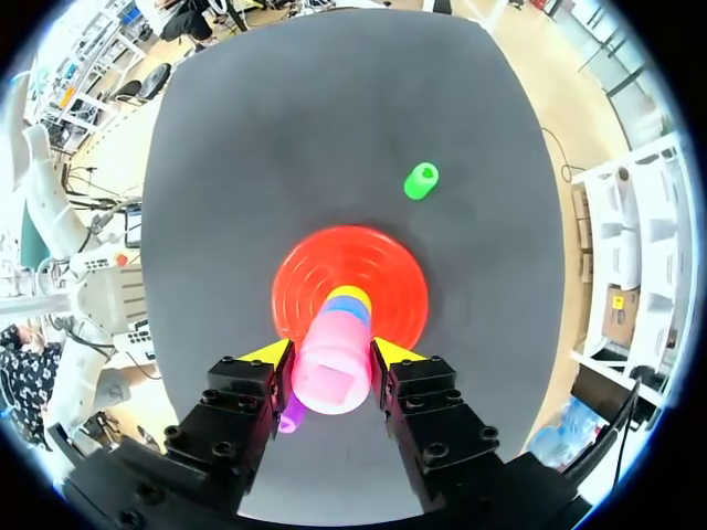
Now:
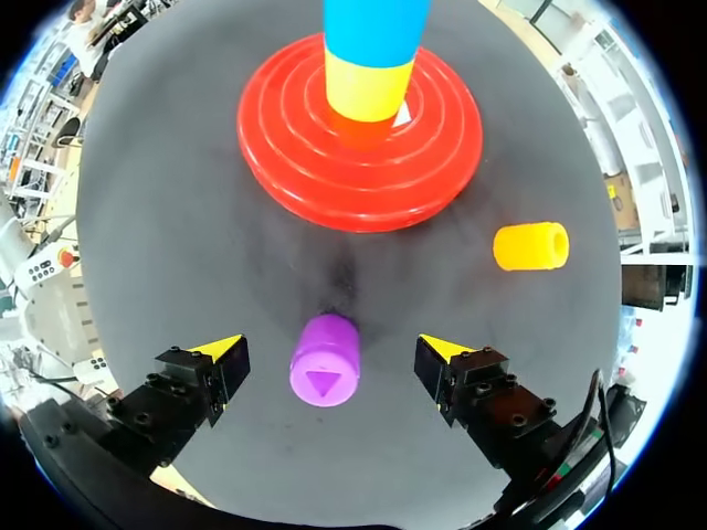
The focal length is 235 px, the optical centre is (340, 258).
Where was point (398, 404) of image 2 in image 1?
[322, 438]
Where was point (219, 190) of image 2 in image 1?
[260, 319]
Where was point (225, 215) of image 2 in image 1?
[262, 334]
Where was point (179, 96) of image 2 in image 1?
[235, 216]
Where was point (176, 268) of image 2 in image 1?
[228, 343]
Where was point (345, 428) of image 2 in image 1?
[294, 438]
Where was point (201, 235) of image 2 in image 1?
[246, 336]
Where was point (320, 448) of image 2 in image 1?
[279, 443]
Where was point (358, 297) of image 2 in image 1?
hidden
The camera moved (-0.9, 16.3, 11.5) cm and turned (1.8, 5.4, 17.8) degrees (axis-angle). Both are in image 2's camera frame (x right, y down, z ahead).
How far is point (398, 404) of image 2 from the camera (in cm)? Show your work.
Match in image 1: (322, 438)
Lens distortion: too large to triangulate
Depth ≈ 14.2 cm
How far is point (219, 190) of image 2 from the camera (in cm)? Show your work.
Match in image 1: (260, 319)
Lens distortion: too large to triangulate
Depth ≈ 14.6 cm
